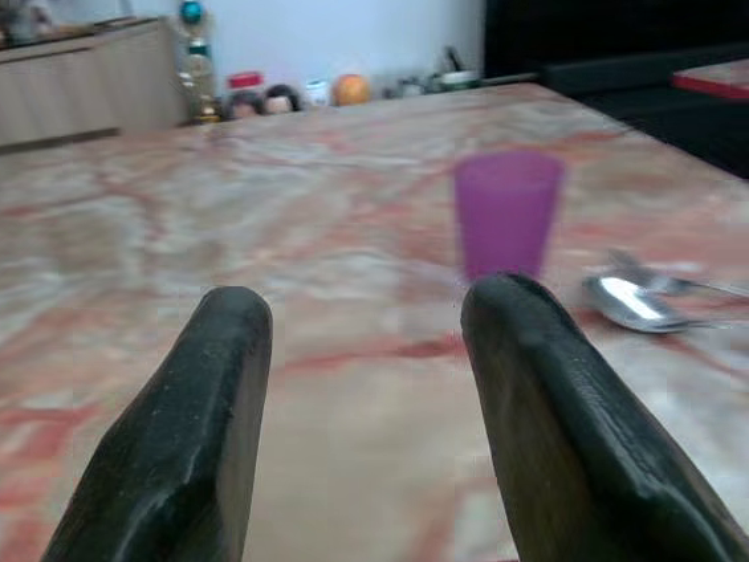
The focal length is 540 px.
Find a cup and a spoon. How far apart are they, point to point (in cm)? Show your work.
Cup: at (503, 236), depth ≈ 34.7 cm
Spoon: at (617, 298), depth ≈ 32.0 cm
Gap in the image plane ≈ 7.2 cm
Depth gap = 34.7 − 32.0 = 2.7 cm
Distance = √(gap in the image plane² + depth gap²) = √(7.2² + 2.7²) = 7.7 cm
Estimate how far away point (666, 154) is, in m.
0.575
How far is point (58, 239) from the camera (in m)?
0.580
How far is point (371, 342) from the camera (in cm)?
34.6
